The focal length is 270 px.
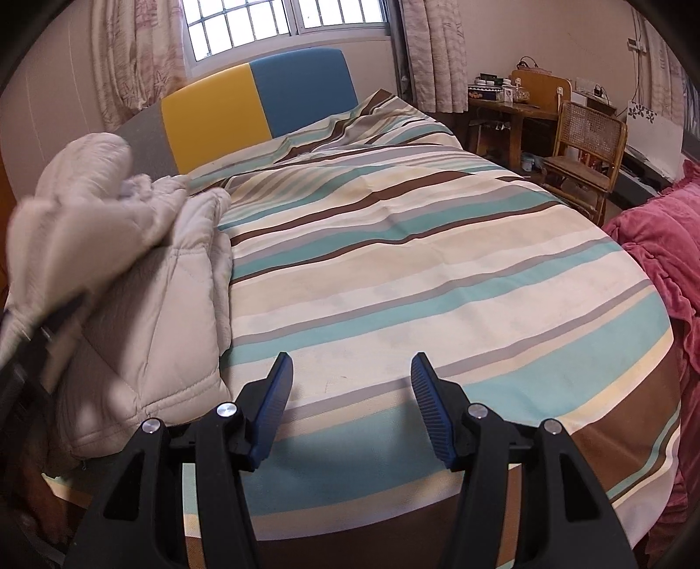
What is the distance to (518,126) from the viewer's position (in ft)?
3.136

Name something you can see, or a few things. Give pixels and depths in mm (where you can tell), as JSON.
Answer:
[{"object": "yellow-and-blue headboard", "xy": [258, 99], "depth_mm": 782}, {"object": "bed", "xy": [437, 285], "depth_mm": 205}, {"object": "wooden desk", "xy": [502, 109], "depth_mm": 947}, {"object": "pink blanket", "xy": [656, 244]}, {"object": "wicker chair", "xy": [586, 145]}]

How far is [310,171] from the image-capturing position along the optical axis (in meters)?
0.359

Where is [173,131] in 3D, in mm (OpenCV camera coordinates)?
(-665, -611, 721)

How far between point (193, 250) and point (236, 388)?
0.115 metres

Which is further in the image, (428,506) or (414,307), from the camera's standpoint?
(414,307)

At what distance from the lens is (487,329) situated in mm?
165

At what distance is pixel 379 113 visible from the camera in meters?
0.762

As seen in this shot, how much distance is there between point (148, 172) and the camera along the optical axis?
752 mm

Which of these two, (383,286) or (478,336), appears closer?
(478,336)

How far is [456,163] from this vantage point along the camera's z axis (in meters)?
0.377

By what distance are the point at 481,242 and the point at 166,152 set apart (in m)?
1.085

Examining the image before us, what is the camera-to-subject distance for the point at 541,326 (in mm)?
155

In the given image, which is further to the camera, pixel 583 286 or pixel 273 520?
pixel 583 286

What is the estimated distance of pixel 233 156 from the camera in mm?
831

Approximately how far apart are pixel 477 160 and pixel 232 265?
0.421 metres

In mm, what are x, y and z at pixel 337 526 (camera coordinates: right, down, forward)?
(-6, 111, 93)

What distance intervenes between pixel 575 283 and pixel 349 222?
0.788ft
